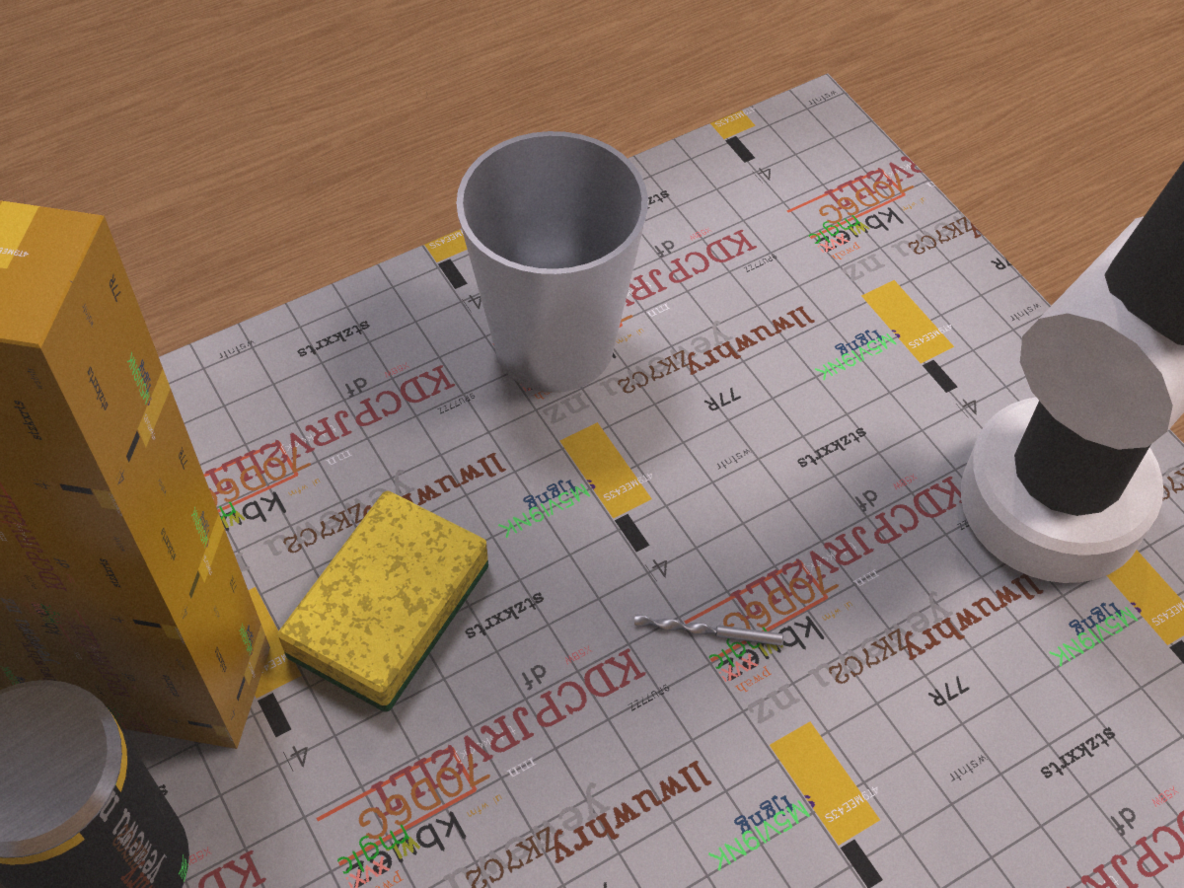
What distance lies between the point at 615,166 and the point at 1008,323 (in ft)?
0.777

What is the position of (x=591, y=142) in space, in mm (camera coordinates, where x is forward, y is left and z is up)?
(714, 0, 144)

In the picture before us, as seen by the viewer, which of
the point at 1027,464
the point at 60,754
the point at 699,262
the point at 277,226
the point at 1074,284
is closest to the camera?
the point at 60,754

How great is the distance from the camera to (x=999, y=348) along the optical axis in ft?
2.582

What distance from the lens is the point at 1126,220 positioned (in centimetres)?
172.1

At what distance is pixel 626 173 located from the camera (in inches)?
27.94

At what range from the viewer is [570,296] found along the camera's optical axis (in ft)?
2.255

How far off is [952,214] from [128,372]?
0.515m

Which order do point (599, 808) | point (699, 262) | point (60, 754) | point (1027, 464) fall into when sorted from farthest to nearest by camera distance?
point (699, 262), point (1027, 464), point (599, 808), point (60, 754)

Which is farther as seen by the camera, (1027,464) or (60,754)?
(1027,464)

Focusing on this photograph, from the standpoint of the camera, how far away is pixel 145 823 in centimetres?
56.5

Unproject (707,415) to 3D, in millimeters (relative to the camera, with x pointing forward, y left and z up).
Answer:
(761, -59, 14)

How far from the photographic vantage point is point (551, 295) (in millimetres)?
685

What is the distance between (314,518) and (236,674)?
10.7 cm

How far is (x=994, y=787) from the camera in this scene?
2.145ft

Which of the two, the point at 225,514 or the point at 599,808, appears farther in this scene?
the point at 225,514

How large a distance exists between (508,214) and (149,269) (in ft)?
3.374

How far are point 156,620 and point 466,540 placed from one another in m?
0.171

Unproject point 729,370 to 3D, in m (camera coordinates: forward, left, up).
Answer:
(0.777, -0.072, 0.038)

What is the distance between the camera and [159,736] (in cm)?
66.2

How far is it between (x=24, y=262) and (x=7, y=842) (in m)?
0.209

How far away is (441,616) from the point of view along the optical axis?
0.678 m
